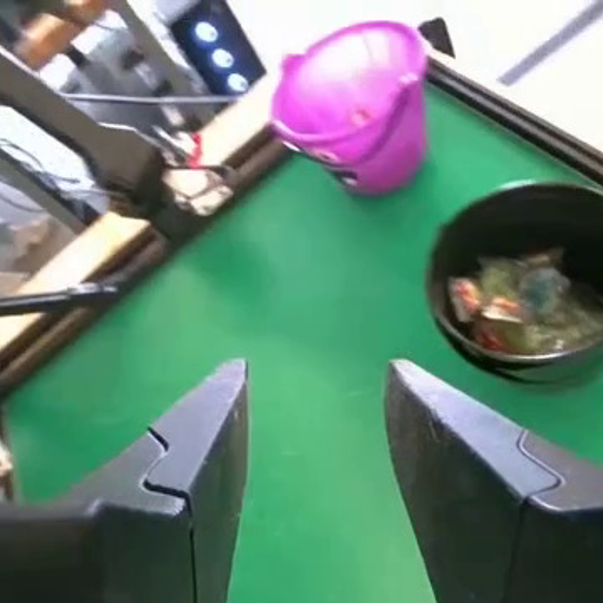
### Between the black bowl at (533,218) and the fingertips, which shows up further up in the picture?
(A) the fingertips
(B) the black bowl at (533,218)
(B)

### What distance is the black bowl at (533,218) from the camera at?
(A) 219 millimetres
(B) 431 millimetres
(B)

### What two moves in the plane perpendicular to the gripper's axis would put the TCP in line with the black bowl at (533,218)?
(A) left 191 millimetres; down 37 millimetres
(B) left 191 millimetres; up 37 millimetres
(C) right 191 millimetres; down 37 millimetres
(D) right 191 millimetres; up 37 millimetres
(C)

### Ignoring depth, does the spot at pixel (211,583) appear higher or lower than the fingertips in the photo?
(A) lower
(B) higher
(A)

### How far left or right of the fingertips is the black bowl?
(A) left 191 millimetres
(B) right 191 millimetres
(B)

